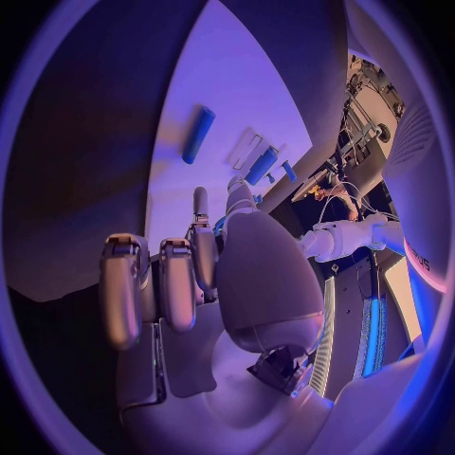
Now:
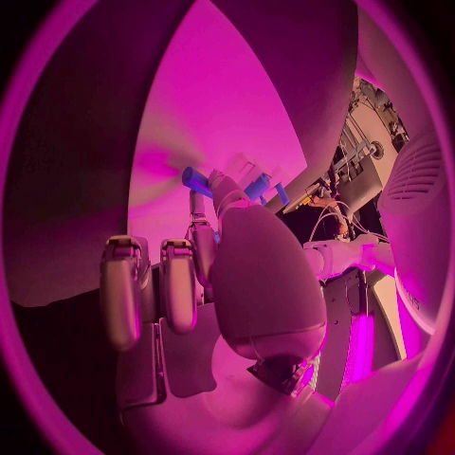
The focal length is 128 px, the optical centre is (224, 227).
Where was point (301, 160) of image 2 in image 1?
[307, 140]
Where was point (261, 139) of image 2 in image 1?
[267, 115]
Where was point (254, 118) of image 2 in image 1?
[260, 95]
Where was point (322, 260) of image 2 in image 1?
[332, 240]
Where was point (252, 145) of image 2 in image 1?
[259, 120]
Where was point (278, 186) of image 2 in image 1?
[285, 164]
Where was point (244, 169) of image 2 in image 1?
[252, 142]
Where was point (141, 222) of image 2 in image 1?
[160, 196]
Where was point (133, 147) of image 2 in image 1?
[159, 119]
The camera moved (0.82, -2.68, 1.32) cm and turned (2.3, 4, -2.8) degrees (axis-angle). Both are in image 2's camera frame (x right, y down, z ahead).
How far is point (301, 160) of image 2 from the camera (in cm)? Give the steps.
In image 1: (307, 140)
Lens distortion: too large to triangulate
Depth ≈ 25.0 cm
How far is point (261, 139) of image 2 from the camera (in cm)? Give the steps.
In image 1: (267, 115)
Lens distortion: too large to triangulate
Depth ≈ 13.4 cm
